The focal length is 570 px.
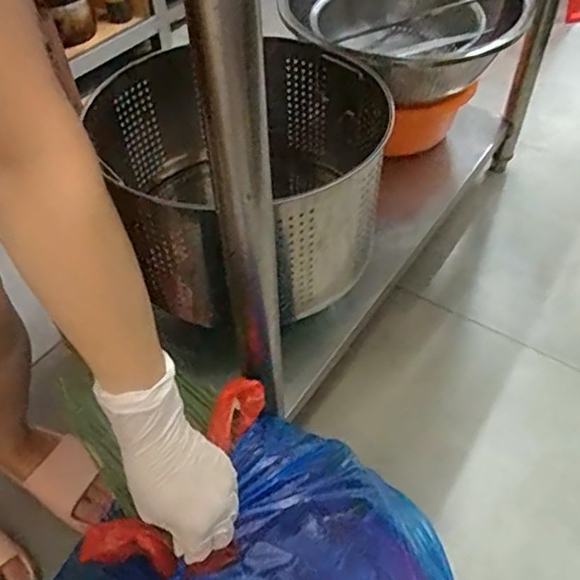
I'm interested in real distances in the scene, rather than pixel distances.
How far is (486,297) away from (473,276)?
0.057m

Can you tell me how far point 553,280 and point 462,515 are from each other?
0.525 m

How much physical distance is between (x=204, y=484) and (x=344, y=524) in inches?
7.34

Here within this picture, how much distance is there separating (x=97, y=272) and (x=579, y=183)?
1.278 metres

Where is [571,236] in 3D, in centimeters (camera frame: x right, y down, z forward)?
(58.9, -11.2, 119.5)

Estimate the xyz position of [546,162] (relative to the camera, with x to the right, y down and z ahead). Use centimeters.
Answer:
(61.2, -30.4, 135.3)

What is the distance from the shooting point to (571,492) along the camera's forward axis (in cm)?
82.5

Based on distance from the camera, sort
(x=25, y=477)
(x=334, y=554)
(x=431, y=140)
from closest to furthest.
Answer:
1. (x=334, y=554)
2. (x=25, y=477)
3. (x=431, y=140)

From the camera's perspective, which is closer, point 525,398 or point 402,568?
point 402,568

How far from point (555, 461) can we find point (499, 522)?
5.39 inches

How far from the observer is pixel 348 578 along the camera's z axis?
519mm

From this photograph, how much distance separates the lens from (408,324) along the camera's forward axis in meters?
1.059

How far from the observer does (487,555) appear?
30.57 inches

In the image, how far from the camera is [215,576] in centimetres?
46.1

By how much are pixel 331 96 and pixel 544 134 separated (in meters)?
0.843

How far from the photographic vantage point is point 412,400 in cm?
94.4

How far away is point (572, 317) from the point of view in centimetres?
104.6

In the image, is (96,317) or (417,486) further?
(417,486)

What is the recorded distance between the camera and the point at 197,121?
833mm

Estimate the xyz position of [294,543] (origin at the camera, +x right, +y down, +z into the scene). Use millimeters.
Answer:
(4, 225, 509)

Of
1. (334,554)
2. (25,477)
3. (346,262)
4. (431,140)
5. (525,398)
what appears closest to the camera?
(334,554)

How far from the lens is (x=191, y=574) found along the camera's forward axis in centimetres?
45.7

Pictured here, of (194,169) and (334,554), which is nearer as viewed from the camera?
(334,554)
